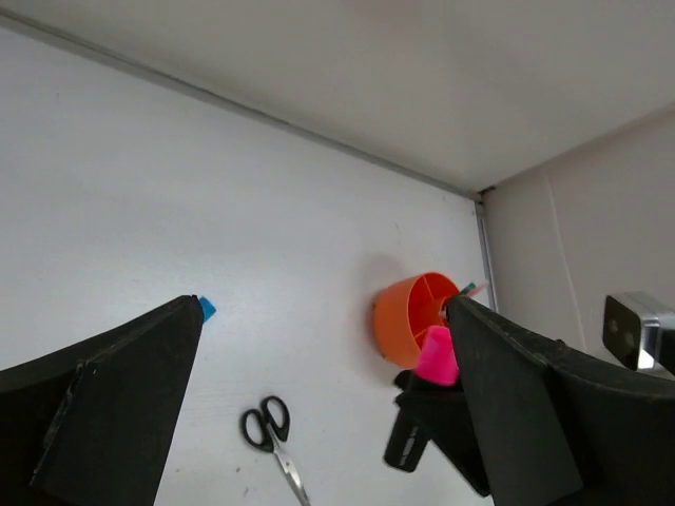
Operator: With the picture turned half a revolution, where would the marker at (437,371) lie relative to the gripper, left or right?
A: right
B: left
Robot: B
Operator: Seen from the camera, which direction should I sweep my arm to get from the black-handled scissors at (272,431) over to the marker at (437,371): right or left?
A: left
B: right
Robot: B
